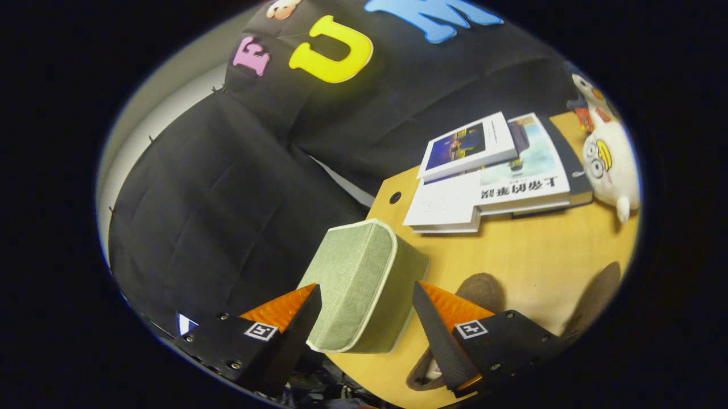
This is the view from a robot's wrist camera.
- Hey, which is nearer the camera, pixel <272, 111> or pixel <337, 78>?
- Pixel <337, 78>
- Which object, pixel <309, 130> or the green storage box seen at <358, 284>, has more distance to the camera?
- Pixel <309, 130>
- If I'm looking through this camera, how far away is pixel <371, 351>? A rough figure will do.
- About 243 mm
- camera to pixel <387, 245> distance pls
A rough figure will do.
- About 301 mm
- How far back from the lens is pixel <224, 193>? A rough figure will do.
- About 789 mm
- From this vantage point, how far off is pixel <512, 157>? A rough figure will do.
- About 251 mm
